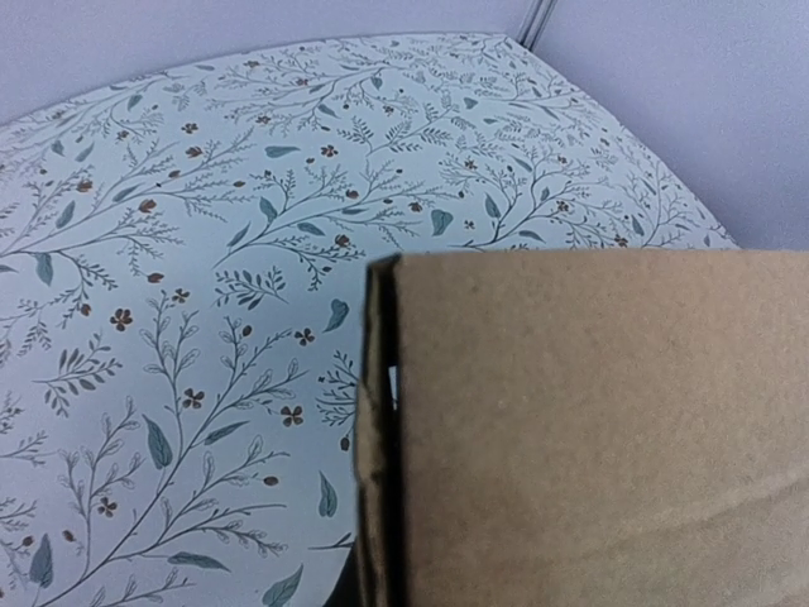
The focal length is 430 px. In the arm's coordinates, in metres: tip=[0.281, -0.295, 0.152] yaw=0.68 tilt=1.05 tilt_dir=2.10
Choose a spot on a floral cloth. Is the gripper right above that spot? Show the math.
Floral cloth: at (197, 211)
Where the gripper would land: (334, 538)
Error right in the picture ≈ -0.128 m
Error up in the picture ≈ 0.223 m
Picture right, in the arm's axes = (cos(yaw), sin(yaw)) = (cos(0.68), sin(0.68)) = (0.778, 0.629)
Picture up, in the arm's axes = (-sin(yaw), cos(yaw)) = (-0.629, 0.778)
Move = error right × picture right + error up × picture up = -0.128 × (0.778, 0.629) + 0.223 × (-0.629, 0.778) = (-0.240, 0.093) m
Goal = tip + move = (0.281, -0.295) + (-0.240, 0.093) = (0.041, -0.202) m
Distance to move = √((-0.240)² + 0.093²) = 0.257 m
Lined up (within 0.02 m)? 0.257 ≥ 0.02, so no
